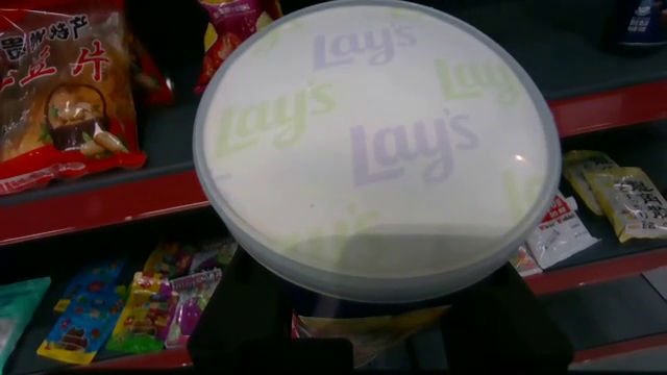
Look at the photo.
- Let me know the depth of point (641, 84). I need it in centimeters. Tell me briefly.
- Around 35.5 centimeters.
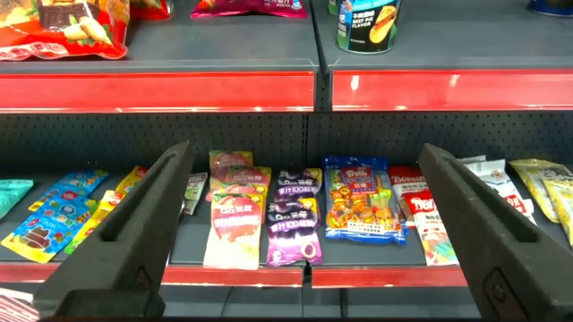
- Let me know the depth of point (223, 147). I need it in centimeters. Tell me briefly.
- Around 74.3 centimeters.
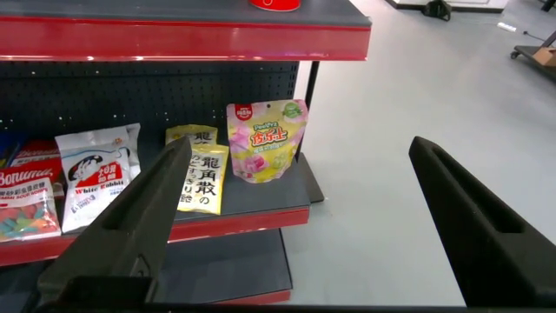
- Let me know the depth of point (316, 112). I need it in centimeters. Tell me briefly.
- Around 180.2 centimeters.
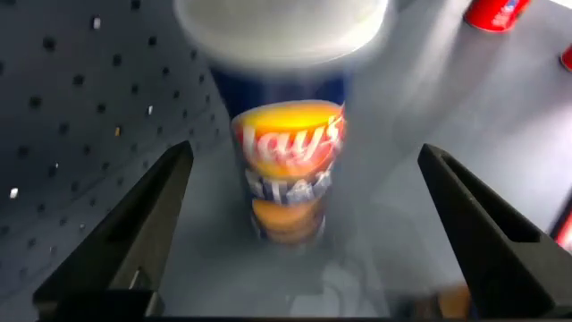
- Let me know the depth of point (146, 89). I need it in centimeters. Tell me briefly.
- Around 23.1 centimeters.
